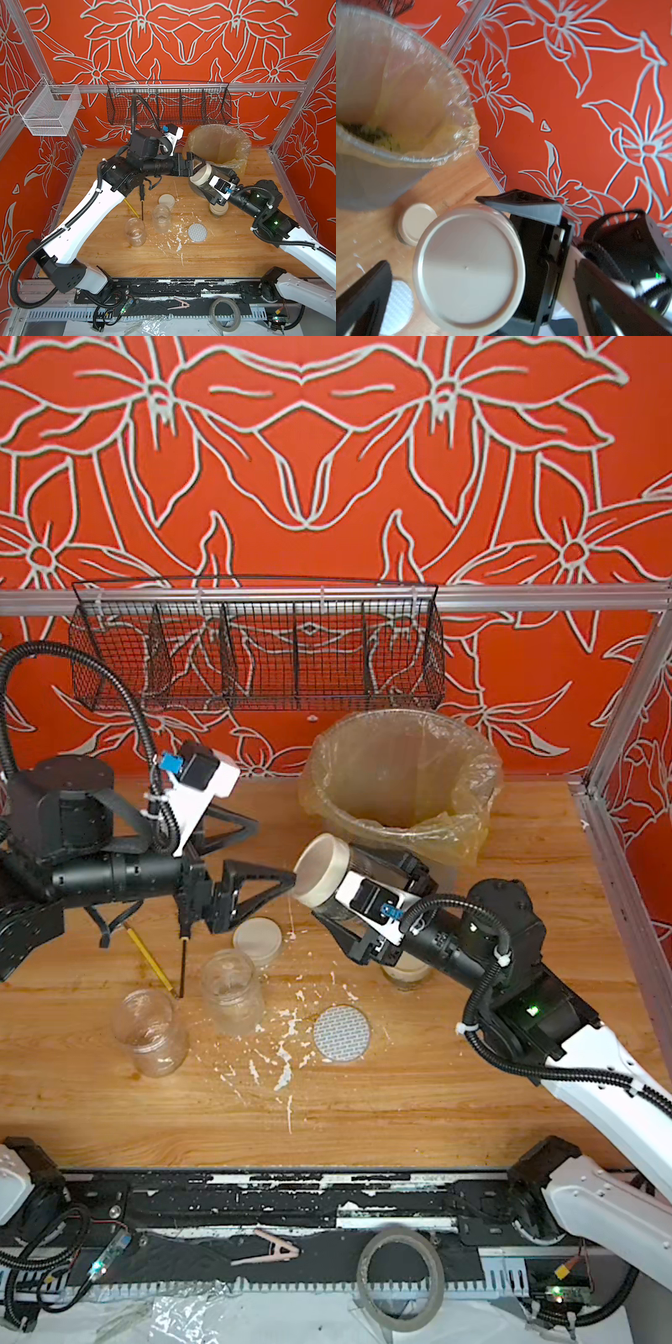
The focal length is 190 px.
### Tell me whether the lined bin at x=355, y=186 is left or right of the end effector.
left

### Along the direction of approach, how far does the lined bin at x=355, y=186 lie ahead of the tips?
roughly 21.0 cm

